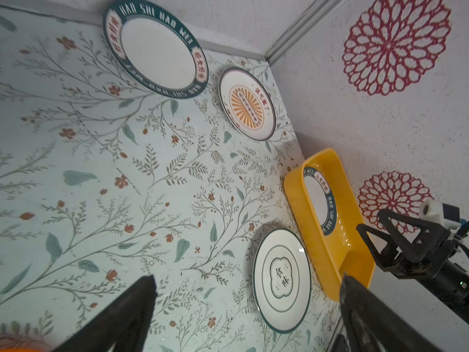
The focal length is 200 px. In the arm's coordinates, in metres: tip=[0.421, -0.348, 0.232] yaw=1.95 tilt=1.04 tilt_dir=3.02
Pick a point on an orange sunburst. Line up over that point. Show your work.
Orange sunburst: at (246, 106)
Going straight down, the gripper lands at: (133, 272)
Offset right in the picture ≈ 0.182 m
Offset up in the picture ≈ 0.342 m
Picture right, in the arm's axes = (cos(yaw), sin(yaw)) = (cos(1.95), sin(1.95)) = (-0.370, 0.929)
Picture up, in the arm's axes = (-sin(yaw), cos(yaw)) = (-0.929, -0.370)
Move = offset right * picture right + offset up * picture up = 0.182 * (-0.370, 0.929) + 0.342 * (-0.929, -0.370) = (-0.385, 0.043) m
Goal = tip + move = (0.421, -0.348) + (-0.385, 0.043) = (0.036, -0.305) m
Length of the move = sqrt((-0.385)^2 + 0.043^2) = 0.387 m
Lined up to begin with (within 0.02 m)? 0.387 >= 0.02, so no
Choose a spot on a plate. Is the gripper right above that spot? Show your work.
Plate: at (155, 48)
Going straight down, the gripper lands at: (133, 272)
Offset right in the picture ≈ -0.035 m (measured in the arm's xy plane; from this camera angle, the point appears right of the landing spot)
Offset up in the picture ≈ 0.351 m
Picture right, in the arm's axes = (cos(yaw), sin(yaw)) = (cos(1.95), sin(1.95)) = (-0.370, 0.929)
Picture up, in the arm's axes = (-sin(yaw), cos(yaw)) = (-0.929, -0.370)
Move = offset right * picture right + offset up * picture up = -0.035 * (-0.370, 0.929) + 0.351 * (-0.929, -0.370) = (-0.313, -0.162) m
Goal = tip + move = (0.421, -0.348) + (-0.313, -0.162) = (0.108, -0.510) m
Length of the move = sqrt((-0.313)^2 + (-0.162)^2) = 0.352 m
Lined up (within 0.02 m)? 0.352 >= 0.02, so no
